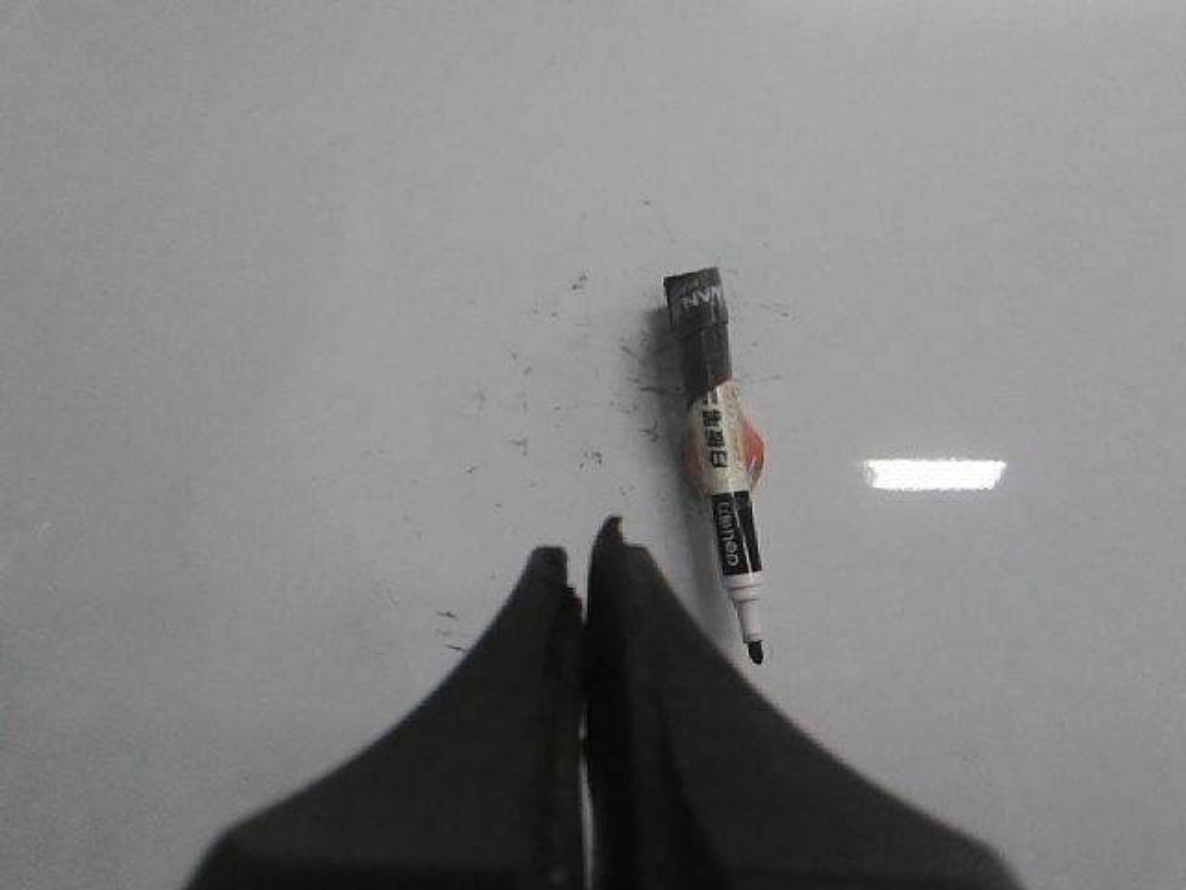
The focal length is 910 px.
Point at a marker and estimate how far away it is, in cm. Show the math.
Position in the image: (723, 440)
Edges: (700, 271), (754, 662)
Apparent size = √((754 − 700)² + (662 − 271)²) = 395 px
Real size ≈ 13.9 cm
Distance from the camera = focal length × real size ÷ apparent size = 910 × 13.9 ÷ 395 = 32.0 cm
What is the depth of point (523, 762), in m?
0.070
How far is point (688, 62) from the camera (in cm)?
38.2
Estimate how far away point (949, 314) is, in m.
0.358
